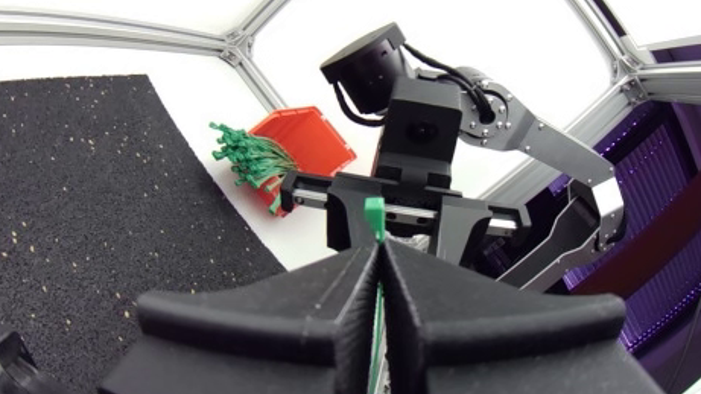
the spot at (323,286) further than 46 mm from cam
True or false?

true

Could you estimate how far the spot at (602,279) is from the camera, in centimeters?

183.9 cm

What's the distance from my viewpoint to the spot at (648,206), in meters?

2.112 m

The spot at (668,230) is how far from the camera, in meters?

1.660 m

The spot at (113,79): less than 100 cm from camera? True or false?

true

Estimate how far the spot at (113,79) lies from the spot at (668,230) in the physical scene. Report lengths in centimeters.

290.7 cm

